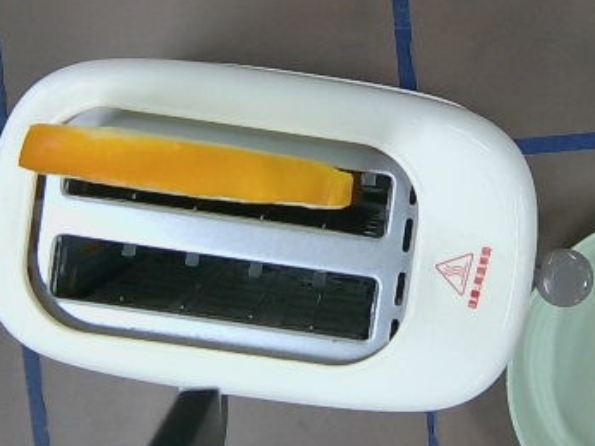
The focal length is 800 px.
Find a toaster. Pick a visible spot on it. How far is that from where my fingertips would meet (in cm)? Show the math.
Where the fingertips would meet: pixel (458, 400), depth ≈ 16.0 cm
Toaster: pixel (383, 302), depth ≈ 31.9 cm
Ahead = object depth - fingertip depth = 31.9 - 16.0 = 15.9 cm
Right of the fingertips ≈ -1.8 cm
Down from the fingertips ≈ 1.8 cm
Total distance = sqrt(ahead^2 + right^2 + down^2) = sqrt(15.9^2 + (-1.8)^2 + 1.8^2) = 16.1 cm
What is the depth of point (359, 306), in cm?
34.0
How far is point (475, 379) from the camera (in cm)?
31.9
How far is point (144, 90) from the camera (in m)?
0.316
